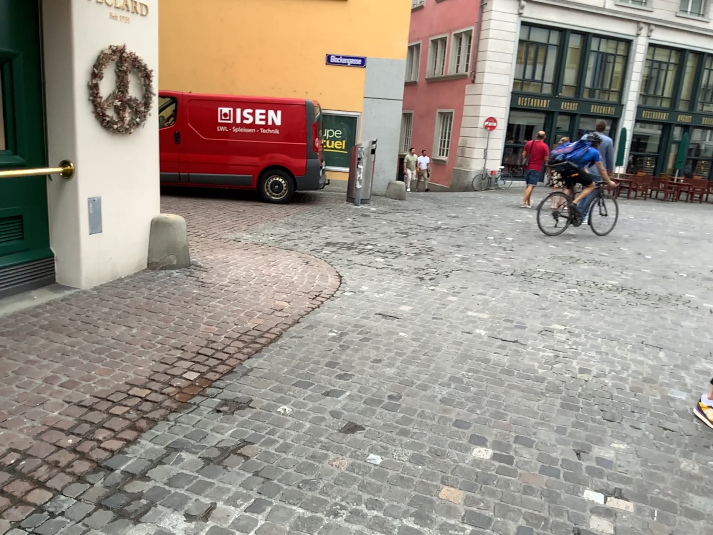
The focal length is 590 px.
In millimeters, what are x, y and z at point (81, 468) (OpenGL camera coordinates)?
(-1143, -848, -2504)

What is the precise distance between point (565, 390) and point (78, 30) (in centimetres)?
419

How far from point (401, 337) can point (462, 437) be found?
1.40m

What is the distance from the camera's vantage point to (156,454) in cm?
263

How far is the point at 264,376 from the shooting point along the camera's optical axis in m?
3.51

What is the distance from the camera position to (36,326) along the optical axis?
3.95m

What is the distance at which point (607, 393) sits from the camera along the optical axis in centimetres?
346

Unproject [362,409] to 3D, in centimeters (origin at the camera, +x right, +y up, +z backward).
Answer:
(6, -75, -312)

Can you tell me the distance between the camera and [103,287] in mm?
4883

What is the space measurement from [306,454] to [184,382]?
1013mm

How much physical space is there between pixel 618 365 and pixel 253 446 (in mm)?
2515

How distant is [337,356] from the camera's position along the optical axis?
3836 millimetres

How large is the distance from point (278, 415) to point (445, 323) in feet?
6.28

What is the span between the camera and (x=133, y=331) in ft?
13.1

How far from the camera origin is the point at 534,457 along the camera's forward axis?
8.97ft

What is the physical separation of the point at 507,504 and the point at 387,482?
49 centimetres

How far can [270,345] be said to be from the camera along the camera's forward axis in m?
3.99

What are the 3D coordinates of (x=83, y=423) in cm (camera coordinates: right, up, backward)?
(-129, -75, -286)
